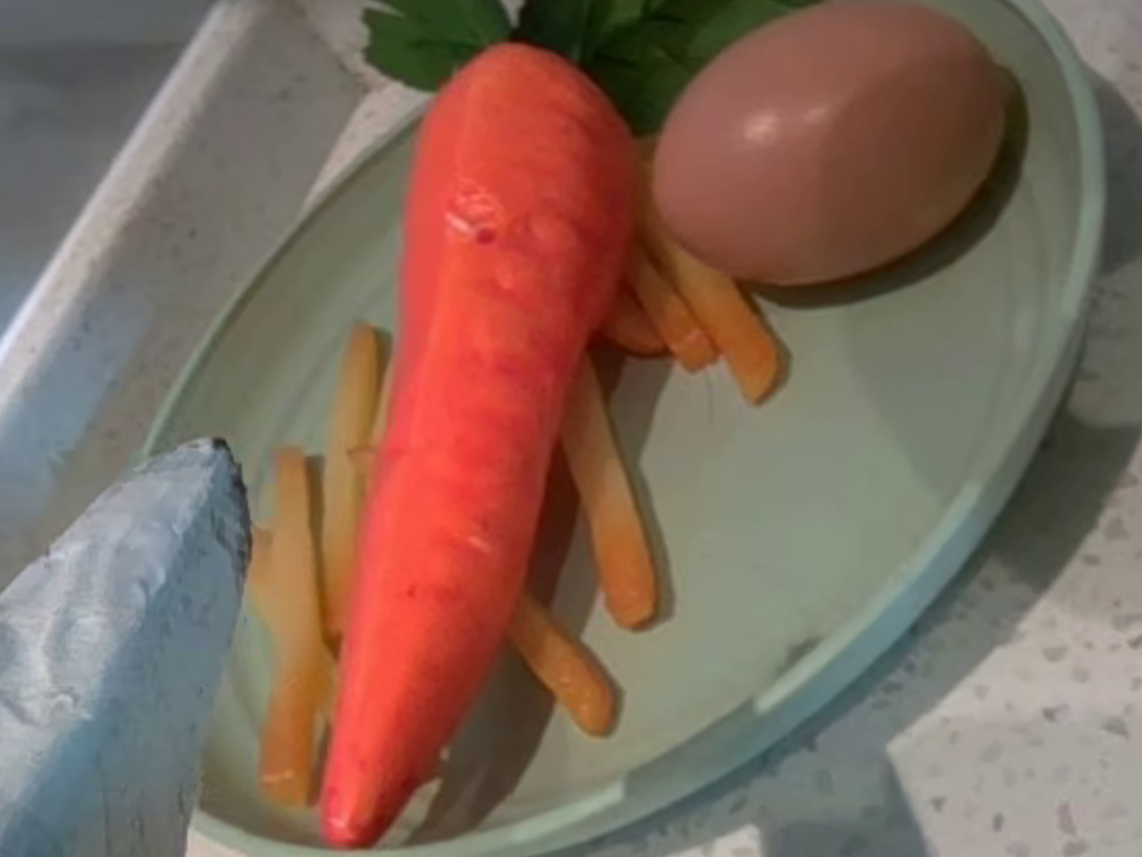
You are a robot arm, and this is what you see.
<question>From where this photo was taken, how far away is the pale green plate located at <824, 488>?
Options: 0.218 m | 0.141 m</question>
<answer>0.218 m</answer>
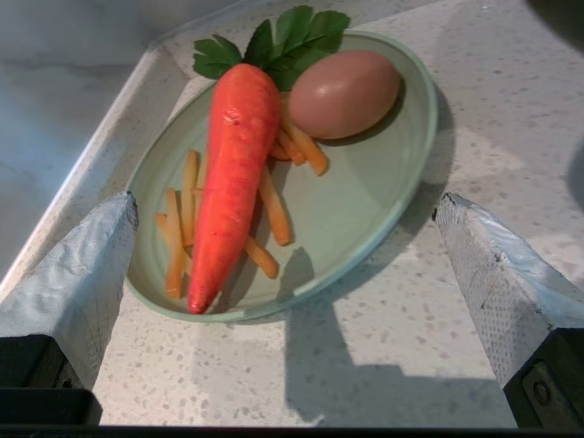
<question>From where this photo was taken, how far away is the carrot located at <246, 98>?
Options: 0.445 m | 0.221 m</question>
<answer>0.221 m</answer>
